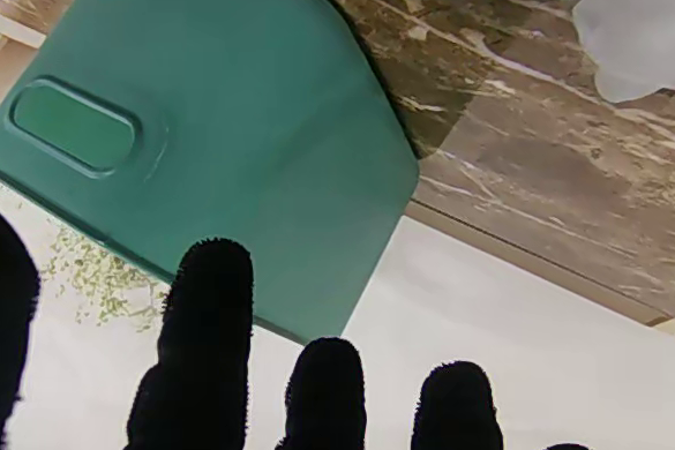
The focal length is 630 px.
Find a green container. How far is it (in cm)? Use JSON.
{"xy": [192, 126], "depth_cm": 26.3}
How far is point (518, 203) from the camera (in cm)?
40.5
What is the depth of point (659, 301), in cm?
43.6
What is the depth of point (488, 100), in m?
0.296
